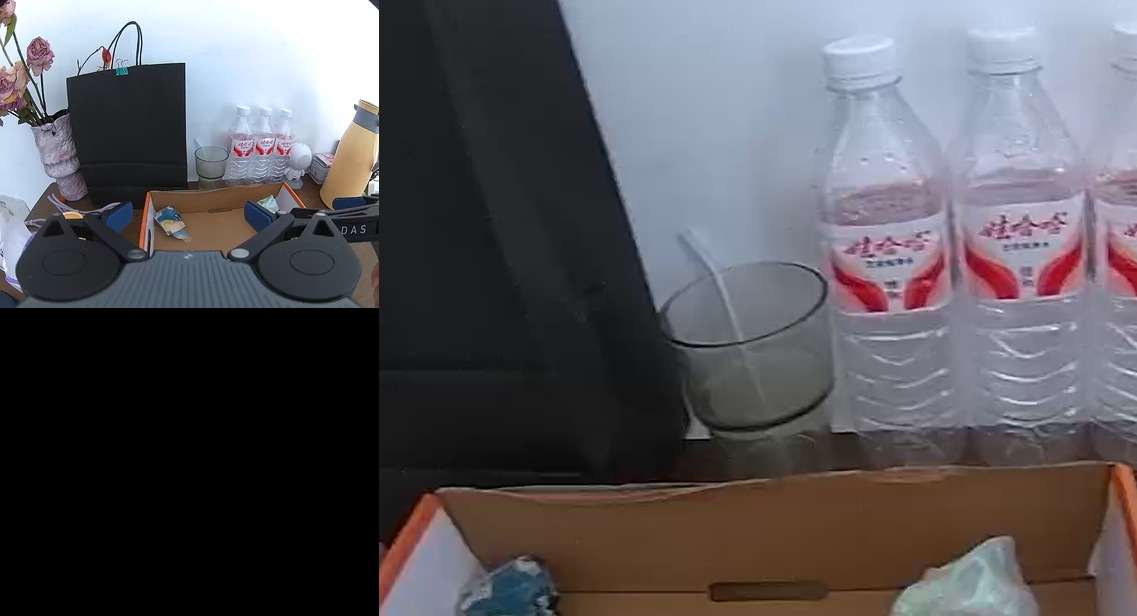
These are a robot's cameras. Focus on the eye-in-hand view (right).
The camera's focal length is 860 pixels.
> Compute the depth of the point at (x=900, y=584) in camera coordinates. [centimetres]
Approximately 37.7 centimetres
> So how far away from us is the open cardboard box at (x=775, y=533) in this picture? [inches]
Approximately 14.7 inches
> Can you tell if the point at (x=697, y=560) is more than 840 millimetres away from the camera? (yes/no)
No
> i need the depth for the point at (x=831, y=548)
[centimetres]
Approximately 37.2 centimetres
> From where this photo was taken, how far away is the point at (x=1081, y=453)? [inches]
Approximately 16.6 inches
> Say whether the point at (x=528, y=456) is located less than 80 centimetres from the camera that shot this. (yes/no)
Yes
